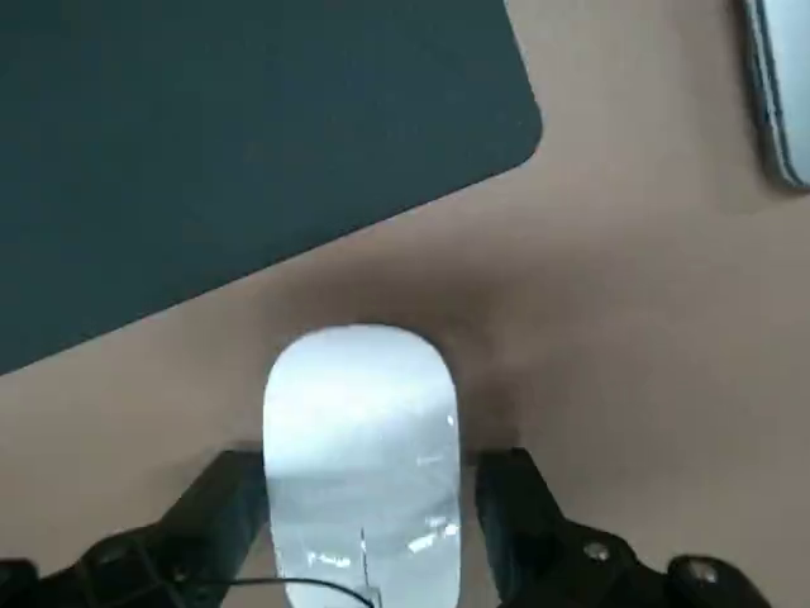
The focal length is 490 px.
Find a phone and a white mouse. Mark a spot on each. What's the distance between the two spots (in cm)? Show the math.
Phone: at (777, 22), depth ≈ 12.2 cm
White mouse: at (361, 408), depth ≈ 13.4 cm
Difference across the image ≈ 14.4 cm
Depth difference = 13.4 − 12.2 = 1.2 cm
Total distance = √(difference across the image² + depth difference²) = √(14.4² + 1.2²) = 14.4 cm
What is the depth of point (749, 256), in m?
0.141
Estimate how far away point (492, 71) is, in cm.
13.4
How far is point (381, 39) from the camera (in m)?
0.134
